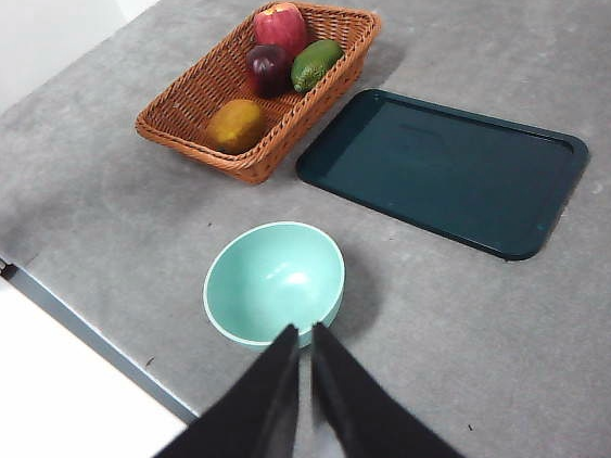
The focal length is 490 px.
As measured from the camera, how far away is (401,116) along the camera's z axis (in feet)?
1.865

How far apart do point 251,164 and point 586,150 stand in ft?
1.076

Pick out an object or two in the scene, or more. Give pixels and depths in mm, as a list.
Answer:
- yellow-brown fruit (233, 126): 545 mm

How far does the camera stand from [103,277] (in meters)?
0.515

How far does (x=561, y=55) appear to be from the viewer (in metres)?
0.578

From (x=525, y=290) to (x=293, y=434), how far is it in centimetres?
35.1

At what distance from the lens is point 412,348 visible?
398mm

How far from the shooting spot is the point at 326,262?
0.423m

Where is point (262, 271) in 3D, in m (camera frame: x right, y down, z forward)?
(-0.040, 0.040, 0.455)

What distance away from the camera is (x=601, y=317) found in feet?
1.254

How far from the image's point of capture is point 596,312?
386 mm

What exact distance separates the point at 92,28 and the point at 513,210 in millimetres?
1398

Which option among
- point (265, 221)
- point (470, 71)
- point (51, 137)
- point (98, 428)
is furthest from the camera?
point (51, 137)

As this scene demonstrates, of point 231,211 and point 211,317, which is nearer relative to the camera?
point 211,317

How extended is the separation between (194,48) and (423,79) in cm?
37.8

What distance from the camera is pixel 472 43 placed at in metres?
0.630

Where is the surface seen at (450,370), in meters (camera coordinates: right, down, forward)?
(0.112, 0.109, 0.381)

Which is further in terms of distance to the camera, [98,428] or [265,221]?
[265,221]
